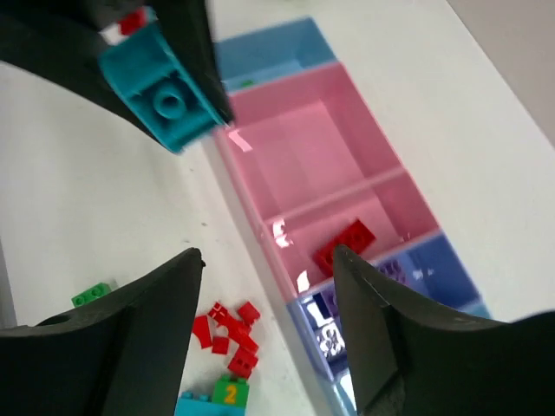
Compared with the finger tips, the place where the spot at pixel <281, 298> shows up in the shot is lower.
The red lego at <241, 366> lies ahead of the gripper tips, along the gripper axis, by 1.7 cm.
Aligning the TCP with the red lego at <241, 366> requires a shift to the left.
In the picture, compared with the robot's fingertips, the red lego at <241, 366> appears lower.
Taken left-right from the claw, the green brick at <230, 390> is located 4.0 cm left.
